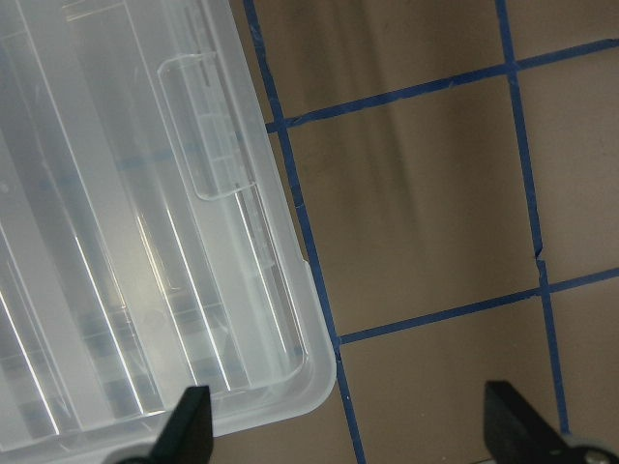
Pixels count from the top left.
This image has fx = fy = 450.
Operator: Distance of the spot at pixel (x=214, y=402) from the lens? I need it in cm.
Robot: About 38.4 cm.
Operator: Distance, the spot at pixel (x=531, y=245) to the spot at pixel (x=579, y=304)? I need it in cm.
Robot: Somewhere around 9.1 cm.
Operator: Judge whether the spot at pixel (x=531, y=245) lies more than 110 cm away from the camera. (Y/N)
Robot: N.
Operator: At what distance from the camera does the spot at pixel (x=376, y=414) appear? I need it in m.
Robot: Close to 0.508 m.
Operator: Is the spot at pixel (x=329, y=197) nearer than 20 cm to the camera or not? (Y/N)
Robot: N.
